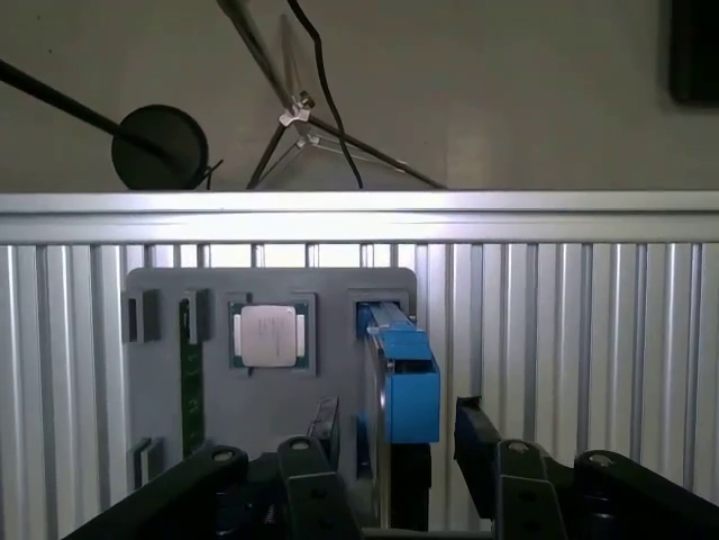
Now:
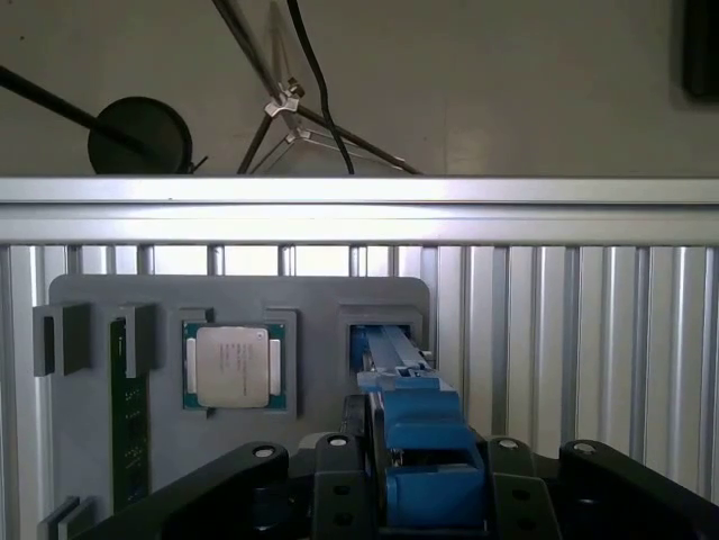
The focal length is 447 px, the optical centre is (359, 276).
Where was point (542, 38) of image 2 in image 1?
[536, 48]
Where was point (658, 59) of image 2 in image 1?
[646, 67]
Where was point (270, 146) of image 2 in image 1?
[282, 151]
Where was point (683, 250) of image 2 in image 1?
[620, 247]
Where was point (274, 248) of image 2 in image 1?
[302, 245]
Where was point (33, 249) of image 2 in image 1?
[117, 247]
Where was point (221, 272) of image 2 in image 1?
[261, 265]
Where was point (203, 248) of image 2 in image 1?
[248, 246]
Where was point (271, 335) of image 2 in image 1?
[297, 312]
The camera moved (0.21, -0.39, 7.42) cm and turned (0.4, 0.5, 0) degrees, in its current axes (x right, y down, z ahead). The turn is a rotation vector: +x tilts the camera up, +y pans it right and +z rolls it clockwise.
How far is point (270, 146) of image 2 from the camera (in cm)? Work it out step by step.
Match in image 1: (282, 151)
Lens distortion: small
Corrected for the turn = (282, 151) rotated by (-0.4, -0.5, 0) degrees = (278, 154)
Shift in x = 278 - 270 = 8 px, too small to triangulate
Depth ≈ 99.8 cm
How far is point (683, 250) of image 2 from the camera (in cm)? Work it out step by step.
Match in image 1: (620, 247)
Lens distortion: small
Corrected for the turn = (620, 247) rotated by (-0.4, -0.5, 0) degrees = (615, 250)
Shift in x = 615 - 683 = -68 px
Pixels from centre = 615 - 359 = 256 px
Depth = (focal length × move right - pixels from centre × move ahead) / shift = (447 × 0.21 - 256 × 7.42) / (-68) = (93.87 - 1899.52) / (-68) = -1805.65 / (-68) = 26.6 cm
